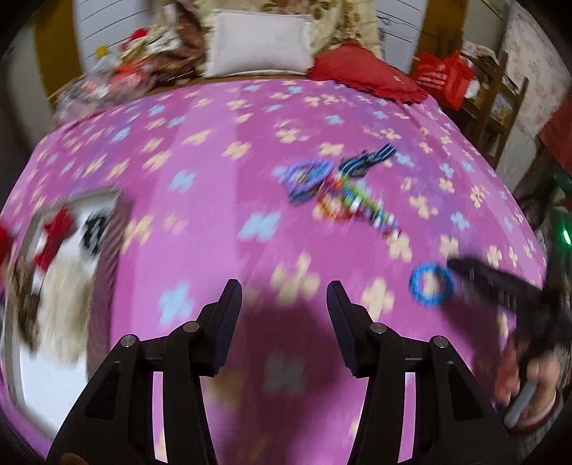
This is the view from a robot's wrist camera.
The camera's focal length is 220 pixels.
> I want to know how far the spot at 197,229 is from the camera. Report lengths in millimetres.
233
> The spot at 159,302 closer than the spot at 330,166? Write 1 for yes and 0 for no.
1
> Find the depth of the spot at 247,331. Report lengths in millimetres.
179
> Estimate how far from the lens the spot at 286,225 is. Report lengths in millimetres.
243
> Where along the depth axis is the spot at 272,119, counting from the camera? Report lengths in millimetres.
373
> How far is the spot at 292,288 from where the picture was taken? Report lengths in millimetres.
204
